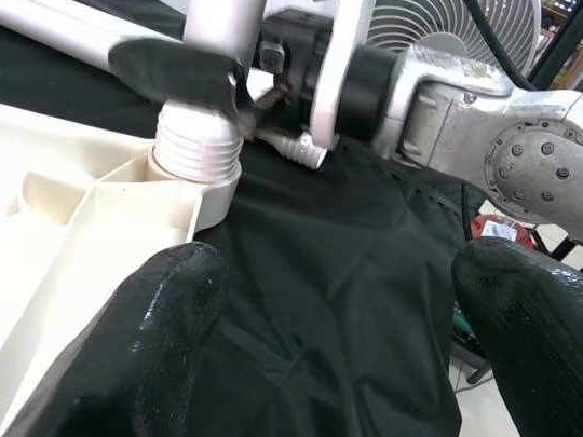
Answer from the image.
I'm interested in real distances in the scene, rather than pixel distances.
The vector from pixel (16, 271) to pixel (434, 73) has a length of 219 mm.
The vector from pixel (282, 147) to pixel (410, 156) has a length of 166 mm.
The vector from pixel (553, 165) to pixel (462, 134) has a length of 42 mm.
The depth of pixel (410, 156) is 231 mm.
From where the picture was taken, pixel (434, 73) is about 208 mm away.
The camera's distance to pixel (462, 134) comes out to 209 mm.
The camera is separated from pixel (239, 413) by 207 mm.
